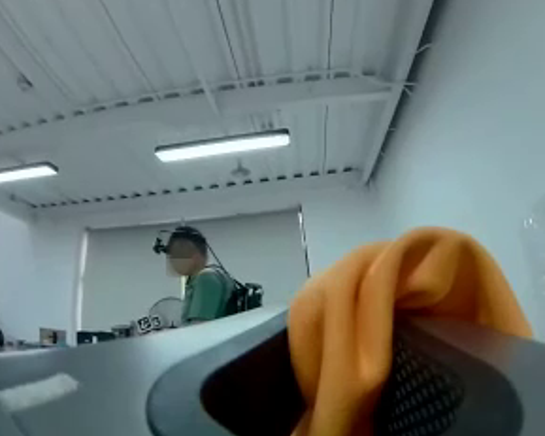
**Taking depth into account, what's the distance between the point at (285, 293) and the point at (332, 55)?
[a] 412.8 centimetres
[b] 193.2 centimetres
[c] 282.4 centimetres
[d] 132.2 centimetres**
c

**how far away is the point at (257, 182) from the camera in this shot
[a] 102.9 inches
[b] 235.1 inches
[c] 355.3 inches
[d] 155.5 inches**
d

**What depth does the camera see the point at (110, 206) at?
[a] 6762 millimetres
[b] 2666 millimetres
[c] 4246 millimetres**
c

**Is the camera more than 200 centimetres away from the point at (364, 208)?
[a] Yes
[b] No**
a

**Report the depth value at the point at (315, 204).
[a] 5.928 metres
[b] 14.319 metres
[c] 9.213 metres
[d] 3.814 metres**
d

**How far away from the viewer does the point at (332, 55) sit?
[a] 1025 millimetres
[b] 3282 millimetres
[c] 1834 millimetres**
c

